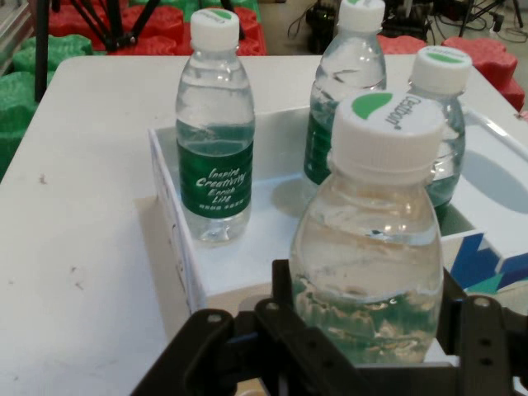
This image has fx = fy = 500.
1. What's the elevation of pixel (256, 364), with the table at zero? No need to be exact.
Relative to the table, the height of pixel (256, 364) is 7 inches.
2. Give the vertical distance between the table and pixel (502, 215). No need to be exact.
Measured up from the table, pixel (502, 215) is at 3 inches.
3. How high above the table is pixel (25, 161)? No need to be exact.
Measured up from the table, pixel (25, 161) is at 0 inches.
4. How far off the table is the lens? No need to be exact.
The camera is 12 inches above the table.
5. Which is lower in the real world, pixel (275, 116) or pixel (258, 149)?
Of pixel (275, 116) and pixel (258, 149), pixel (258, 149) is lower.
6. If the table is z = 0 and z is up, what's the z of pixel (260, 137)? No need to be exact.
Measured up from the table, pixel (260, 137) is at 2 inches.
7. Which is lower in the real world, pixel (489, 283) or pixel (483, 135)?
Of pixel (489, 283) and pixel (483, 135), pixel (489, 283) is lower.
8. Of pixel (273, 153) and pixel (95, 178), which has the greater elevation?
Of pixel (273, 153) and pixel (95, 178), pixel (273, 153) is higher.
